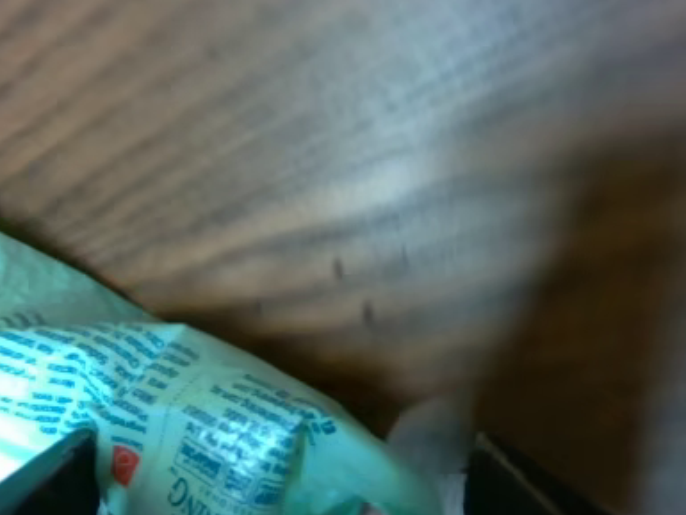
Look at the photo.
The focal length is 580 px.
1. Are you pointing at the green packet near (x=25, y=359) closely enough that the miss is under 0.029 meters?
Nope.
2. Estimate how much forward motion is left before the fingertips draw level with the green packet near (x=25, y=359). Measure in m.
Roughly 0.01 meters.
